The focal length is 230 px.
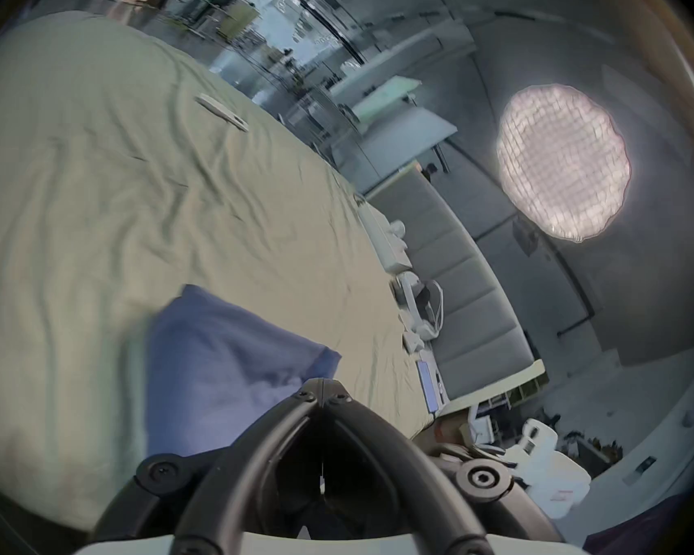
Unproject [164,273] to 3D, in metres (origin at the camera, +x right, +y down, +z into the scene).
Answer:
(-0.178, -0.005, 0.179)

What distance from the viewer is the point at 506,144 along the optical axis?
101.8 centimetres

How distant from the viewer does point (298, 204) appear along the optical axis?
53.0cm

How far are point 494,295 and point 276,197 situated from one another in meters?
0.809

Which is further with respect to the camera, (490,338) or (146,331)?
(490,338)

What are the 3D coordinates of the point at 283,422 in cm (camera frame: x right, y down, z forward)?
(-2.1, 5.0, 6.7)

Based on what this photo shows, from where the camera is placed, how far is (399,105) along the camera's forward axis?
3390mm

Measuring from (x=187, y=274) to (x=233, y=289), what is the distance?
60 millimetres

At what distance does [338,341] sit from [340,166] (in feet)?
12.650

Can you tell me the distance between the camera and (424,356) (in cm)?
73.5

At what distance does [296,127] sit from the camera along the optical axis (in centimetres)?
329.5

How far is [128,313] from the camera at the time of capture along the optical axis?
132 millimetres

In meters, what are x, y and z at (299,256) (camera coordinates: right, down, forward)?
(-0.086, -0.038, 0.413)

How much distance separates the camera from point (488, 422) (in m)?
1.399

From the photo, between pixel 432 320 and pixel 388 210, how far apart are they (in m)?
0.650

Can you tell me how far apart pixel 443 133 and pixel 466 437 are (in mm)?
3242

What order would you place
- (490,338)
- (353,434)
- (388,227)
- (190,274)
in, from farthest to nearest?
(388,227), (490,338), (190,274), (353,434)

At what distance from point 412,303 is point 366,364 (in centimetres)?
39.5

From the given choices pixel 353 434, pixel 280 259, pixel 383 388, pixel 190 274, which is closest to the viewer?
pixel 353 434

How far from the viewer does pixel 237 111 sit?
0.530 meters

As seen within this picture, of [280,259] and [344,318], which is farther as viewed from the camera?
[344,318]

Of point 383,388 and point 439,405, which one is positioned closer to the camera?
point 383,388

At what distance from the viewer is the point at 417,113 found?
2947mm
